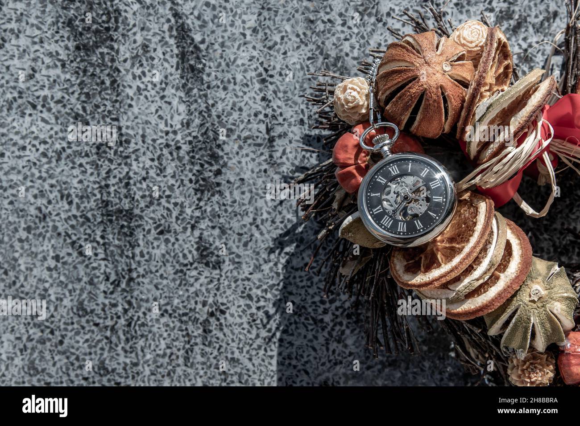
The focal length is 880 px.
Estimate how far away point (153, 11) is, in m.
0.509
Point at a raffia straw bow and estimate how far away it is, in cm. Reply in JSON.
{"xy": [514, 165], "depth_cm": 41.3}
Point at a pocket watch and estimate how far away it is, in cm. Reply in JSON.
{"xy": [404, 190], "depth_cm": 41.4}
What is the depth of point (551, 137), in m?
0.425
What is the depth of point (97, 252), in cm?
51.5
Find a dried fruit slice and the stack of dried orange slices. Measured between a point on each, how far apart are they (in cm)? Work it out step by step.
Dried fruit slice: at (487, 77), depth ≈ 41.7 cm
Stack of dried orange slices: at (467, 260), depth ≈ 40.6 cm
Offset across the image ≈ 8.7 cm
Depth offset = 41.7 − 40.6 = 1.1 cm
Straight-line distance = √(offset across the image² + depth offset²) = √(8.7² + 1.1²) = 8.8 cm
